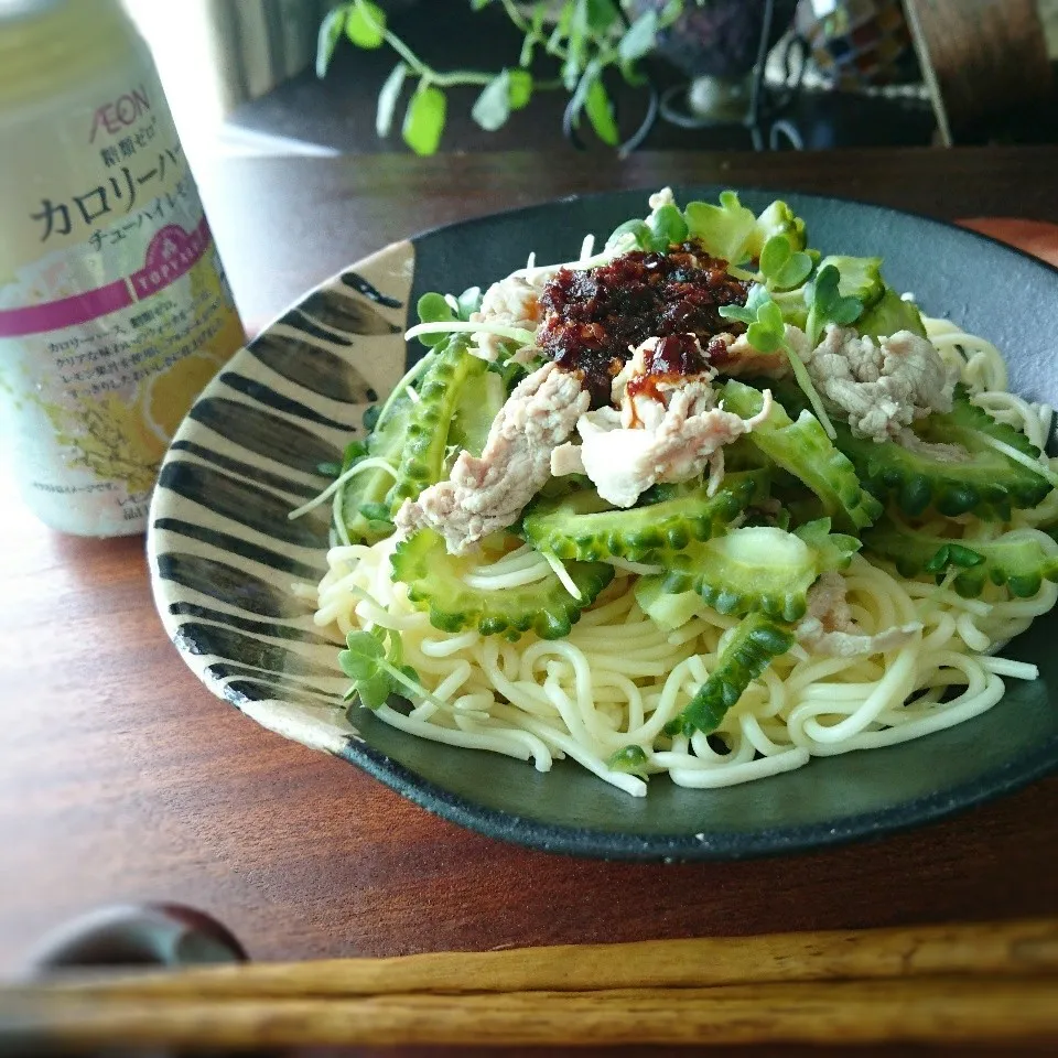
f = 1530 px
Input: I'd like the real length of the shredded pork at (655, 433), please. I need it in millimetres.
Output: Approximately 53 mm
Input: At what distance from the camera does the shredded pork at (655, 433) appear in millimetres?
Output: Approximately 348 mm
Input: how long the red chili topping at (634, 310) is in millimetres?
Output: Approximately 54 mm
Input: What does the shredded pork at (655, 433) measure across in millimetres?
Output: Approximately 30 mm
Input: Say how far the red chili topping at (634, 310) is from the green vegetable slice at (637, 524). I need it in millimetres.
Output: Approximately 64 mm
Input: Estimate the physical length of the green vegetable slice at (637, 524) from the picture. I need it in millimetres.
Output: Approximately 56 mm
